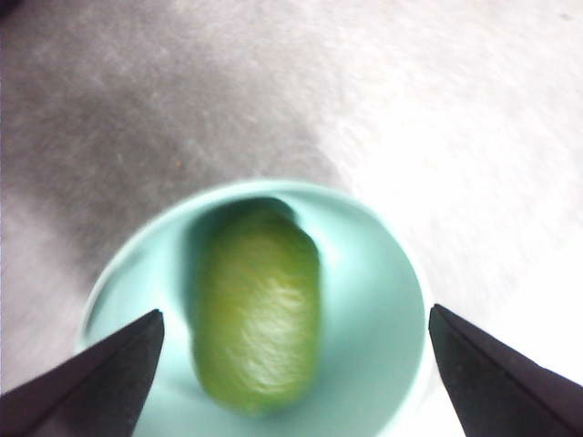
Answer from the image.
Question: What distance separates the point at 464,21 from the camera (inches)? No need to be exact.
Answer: 8 in

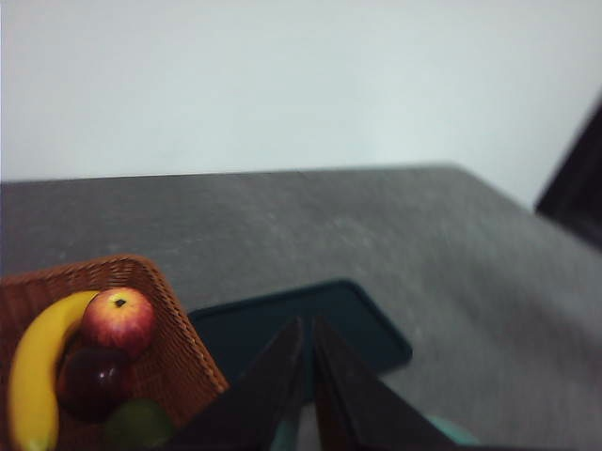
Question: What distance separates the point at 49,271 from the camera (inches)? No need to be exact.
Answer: 19 in

